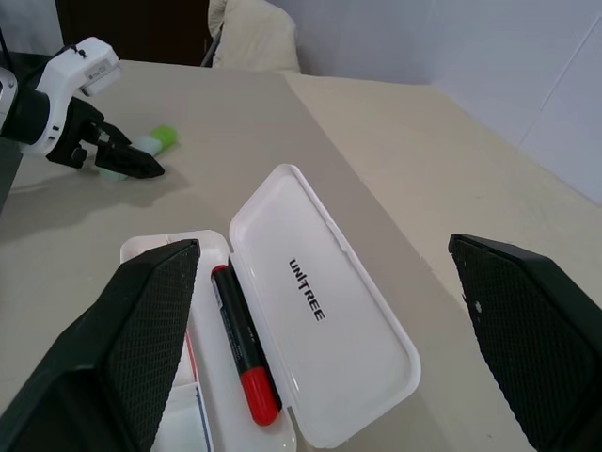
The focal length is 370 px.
- the red marker width: 2.0 cm
- the red marker estimated length: 12.3 cm
- range to the open pencil case: 24.4 cm
